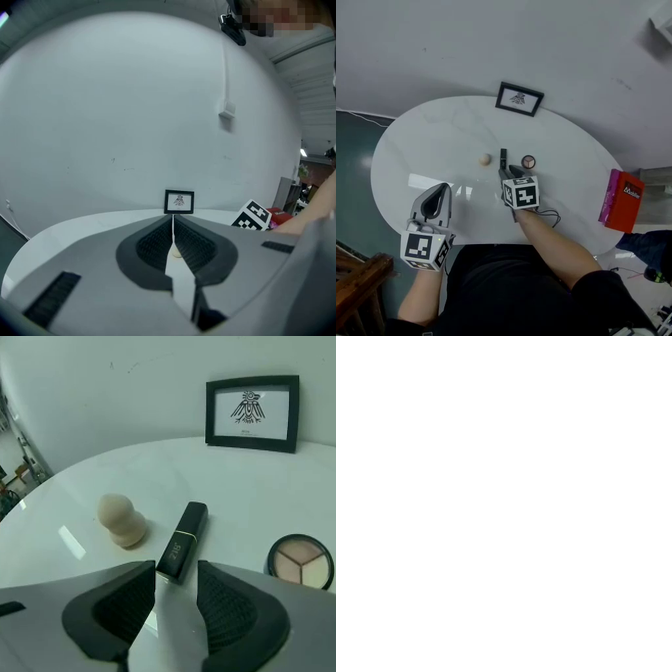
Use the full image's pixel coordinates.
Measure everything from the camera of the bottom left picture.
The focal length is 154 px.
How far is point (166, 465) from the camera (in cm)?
26.6
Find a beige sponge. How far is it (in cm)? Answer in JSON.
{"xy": [121, 521], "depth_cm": 13.3}
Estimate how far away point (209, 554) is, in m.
0.125
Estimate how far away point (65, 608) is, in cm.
4.4
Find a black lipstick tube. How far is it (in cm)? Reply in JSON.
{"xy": [184, 538], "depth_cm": 12.2}
